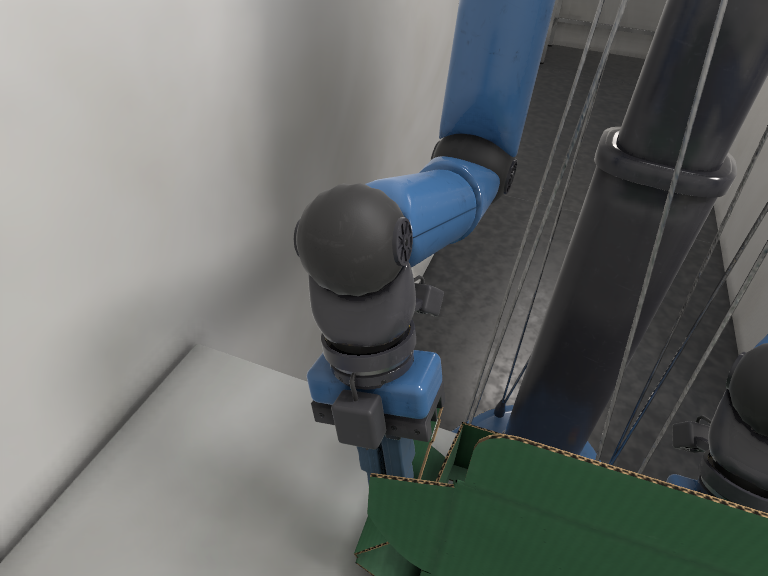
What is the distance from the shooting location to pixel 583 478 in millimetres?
302

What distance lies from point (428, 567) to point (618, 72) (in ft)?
14.999

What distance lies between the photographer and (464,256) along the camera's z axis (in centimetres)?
231.3

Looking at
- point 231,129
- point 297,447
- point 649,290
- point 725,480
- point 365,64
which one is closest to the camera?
point 725,480

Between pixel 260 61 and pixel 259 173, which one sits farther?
pixel 259 173

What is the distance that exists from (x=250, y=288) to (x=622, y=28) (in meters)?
4.599

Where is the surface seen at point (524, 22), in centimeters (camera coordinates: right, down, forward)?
(13.2, -24.9, 49.9)

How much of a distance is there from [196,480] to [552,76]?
4182 mm

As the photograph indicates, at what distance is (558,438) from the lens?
1.101 metres

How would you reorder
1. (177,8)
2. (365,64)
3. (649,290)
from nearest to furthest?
(177,8)
(649,290)
(365,64)

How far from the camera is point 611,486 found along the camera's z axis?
298mm

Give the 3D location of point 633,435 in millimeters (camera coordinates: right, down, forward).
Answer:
(780, 461, 1667)

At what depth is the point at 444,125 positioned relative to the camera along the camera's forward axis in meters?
0.596

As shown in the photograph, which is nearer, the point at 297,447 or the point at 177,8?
the point at 177,8

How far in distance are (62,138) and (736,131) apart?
741 millimetres

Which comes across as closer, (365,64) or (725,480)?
(725,480)

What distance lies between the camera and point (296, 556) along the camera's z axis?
512 millimetres

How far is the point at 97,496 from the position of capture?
0.547 metres

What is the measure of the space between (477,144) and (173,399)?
463mm

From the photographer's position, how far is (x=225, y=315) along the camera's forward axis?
779 millimetres

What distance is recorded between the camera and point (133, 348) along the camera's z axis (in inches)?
23.85

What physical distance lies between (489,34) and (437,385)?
338 mm

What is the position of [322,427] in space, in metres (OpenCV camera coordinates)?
(-0.072, 0.163, 0.621)
